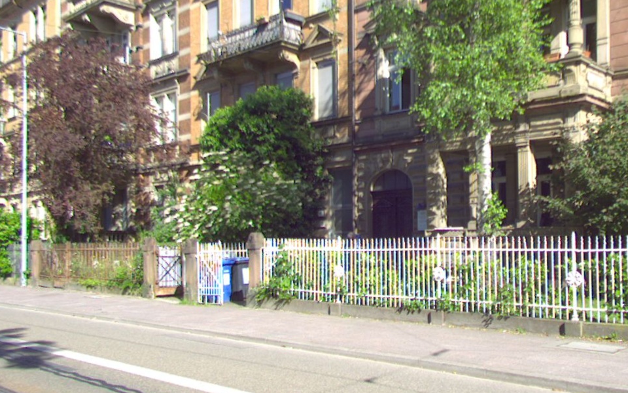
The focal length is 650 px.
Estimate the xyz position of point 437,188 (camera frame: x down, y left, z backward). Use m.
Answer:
(-0.19, -3.07, -16.03)

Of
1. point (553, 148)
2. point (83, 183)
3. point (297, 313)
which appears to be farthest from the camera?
point (83, 183)

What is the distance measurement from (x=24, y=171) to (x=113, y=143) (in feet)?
11.4

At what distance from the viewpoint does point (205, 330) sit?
37.1ft

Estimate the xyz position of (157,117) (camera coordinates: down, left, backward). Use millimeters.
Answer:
(-2833, 5797, -25359)

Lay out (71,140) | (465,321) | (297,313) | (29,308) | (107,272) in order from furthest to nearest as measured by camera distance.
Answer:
(71,140), (107,272), (29,308), (297,313), (465,321)

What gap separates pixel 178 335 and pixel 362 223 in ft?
33.5

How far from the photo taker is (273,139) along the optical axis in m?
21.1

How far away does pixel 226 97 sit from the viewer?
25899mm

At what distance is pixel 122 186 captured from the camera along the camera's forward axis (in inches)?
1239

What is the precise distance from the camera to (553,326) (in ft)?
30.9

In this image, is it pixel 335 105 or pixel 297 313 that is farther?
pixel 335 105

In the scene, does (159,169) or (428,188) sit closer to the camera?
(428,188)

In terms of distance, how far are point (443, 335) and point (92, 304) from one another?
10.2m

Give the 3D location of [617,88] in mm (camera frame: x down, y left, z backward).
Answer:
(-2424, -6971, -14499)

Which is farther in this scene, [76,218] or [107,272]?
[76,218]

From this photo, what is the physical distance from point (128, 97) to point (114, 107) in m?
3.15

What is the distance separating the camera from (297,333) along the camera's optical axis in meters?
10.3

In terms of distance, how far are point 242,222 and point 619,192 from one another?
10451 millimetres

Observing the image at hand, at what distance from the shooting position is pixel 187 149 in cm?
2640

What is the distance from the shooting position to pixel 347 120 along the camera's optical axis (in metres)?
21.1

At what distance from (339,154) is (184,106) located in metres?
9.49

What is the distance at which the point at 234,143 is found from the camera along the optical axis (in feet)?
71.0
